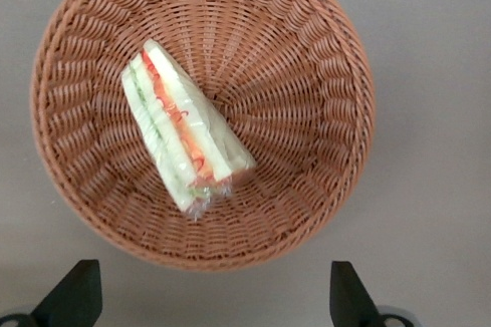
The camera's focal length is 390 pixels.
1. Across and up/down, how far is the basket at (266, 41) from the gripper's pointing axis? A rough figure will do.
Right by 3 cm and up by 11 cm
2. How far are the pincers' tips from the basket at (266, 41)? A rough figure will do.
Approx. 24 cm
